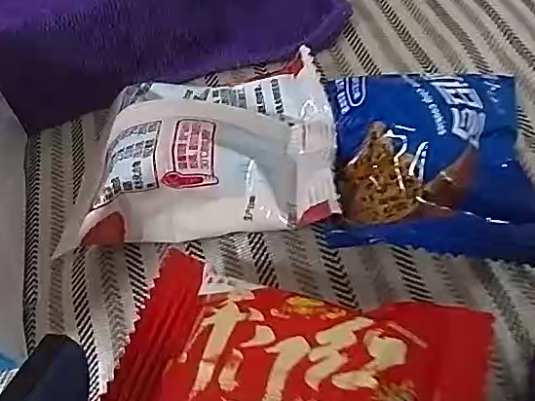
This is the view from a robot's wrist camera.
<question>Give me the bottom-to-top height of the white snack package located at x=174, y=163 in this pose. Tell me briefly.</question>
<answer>Its top is 2.3 centimeters up.</answer>
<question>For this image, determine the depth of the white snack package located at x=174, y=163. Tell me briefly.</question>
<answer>The camera is 13.6 centimeters from the white snack package located at x=174, y=163.</answer>
